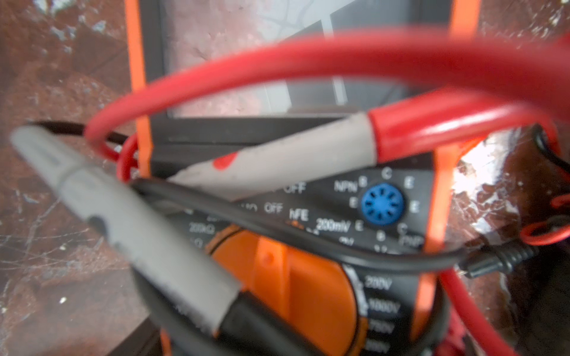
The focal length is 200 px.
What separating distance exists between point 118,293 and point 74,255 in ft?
0.089

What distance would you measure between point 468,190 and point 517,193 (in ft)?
0.078

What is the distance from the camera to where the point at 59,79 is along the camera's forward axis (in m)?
0.088

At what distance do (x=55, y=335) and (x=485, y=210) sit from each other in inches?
8.73

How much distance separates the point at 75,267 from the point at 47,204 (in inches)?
1.23

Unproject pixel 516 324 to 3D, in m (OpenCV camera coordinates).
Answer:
(0.119, 0.071, 0.102)

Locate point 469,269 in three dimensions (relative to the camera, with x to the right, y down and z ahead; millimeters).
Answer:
(89, 41, 95)

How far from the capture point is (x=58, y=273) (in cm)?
9.8

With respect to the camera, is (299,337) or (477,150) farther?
(477,150)

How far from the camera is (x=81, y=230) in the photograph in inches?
3.76

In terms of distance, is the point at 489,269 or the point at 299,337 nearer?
the point at 299,337

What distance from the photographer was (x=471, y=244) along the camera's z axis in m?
0.098

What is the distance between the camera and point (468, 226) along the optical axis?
0.317ft

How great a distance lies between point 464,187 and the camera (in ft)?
0.311

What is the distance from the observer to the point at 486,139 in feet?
0.304

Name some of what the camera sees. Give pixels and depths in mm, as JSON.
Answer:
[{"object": "tabletop", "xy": [474, 173], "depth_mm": 94}]

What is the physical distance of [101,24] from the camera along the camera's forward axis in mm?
86
